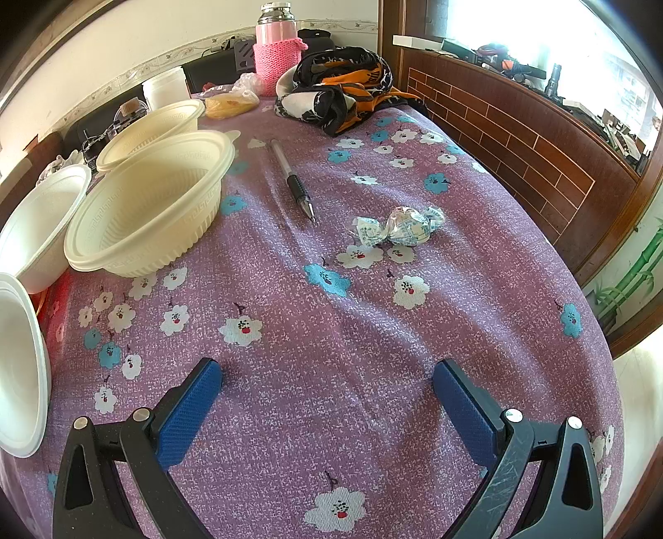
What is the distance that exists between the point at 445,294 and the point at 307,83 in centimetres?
30.9

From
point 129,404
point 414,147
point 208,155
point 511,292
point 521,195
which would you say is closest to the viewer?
point 129,404

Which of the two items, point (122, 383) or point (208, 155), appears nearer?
point (122, 383)

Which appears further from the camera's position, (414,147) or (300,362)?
(414,147)

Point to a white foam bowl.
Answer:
(21,369)

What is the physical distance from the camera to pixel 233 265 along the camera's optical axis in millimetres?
143

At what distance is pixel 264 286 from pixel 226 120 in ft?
1.002

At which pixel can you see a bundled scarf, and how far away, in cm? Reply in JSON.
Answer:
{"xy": [344, 89], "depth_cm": 21.4}

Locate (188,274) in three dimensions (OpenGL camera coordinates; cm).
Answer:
(-8.7, 0.7, -14.2)

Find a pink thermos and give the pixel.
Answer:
[276, 46]

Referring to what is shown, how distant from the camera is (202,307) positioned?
130 millimetres

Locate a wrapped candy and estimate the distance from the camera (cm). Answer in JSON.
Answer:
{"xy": [400, 226], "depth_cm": 14.2}

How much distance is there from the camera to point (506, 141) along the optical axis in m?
0.543

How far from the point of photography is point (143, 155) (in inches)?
6.35

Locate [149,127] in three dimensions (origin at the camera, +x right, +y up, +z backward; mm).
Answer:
(-239, 212, -229)

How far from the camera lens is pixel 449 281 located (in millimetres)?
134

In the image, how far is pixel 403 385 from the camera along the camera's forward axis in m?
0.105

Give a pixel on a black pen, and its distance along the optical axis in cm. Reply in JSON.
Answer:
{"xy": [292, 180], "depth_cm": 18.1}

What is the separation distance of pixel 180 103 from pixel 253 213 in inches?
9.48

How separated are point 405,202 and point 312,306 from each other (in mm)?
105

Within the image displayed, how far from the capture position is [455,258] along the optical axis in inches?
5.63

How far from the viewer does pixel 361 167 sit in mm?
200
